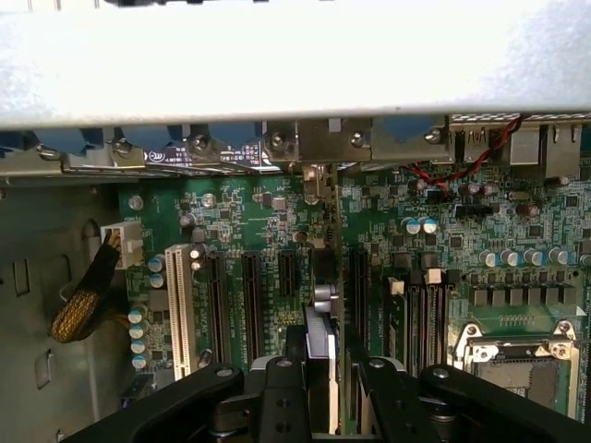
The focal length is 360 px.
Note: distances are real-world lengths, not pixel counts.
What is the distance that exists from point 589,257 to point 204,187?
0.23 meters

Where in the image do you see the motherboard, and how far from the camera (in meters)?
(517, 222), 0.208 meters

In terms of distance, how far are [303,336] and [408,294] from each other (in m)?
0.10

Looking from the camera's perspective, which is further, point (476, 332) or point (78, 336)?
point (476, 332)

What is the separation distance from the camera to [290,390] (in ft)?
0.29

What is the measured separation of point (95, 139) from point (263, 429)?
0.08 metres

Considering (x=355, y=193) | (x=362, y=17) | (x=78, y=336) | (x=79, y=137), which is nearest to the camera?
(x=362, y=17)

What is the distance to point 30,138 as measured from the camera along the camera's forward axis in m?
0.09

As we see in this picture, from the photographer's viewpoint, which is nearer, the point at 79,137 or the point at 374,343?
the point at 79,137

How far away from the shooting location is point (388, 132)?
0.296 ft

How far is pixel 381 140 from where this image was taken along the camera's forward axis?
0.09 m

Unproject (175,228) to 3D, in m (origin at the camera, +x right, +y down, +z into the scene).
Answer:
(-0.068, 0.002, 0.208)

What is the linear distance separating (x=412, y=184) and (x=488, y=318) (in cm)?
9.3

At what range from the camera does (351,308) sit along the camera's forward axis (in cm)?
21.2

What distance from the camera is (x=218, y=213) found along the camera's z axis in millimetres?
207

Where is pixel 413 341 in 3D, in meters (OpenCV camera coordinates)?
(0.070, 0.068, 0.214)

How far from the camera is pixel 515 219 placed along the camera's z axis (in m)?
0.21

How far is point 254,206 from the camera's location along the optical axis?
8.14 inches
